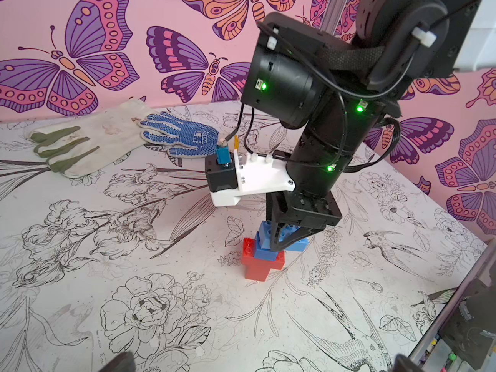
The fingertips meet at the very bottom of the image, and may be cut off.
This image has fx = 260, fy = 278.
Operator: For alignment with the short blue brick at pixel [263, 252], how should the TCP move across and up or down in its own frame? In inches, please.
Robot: Left by 0.1 in, down by 4.4 in.
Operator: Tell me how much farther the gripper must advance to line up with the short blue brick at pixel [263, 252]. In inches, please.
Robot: 9.5 in.
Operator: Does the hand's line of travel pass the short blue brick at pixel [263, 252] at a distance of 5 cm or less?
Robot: No.
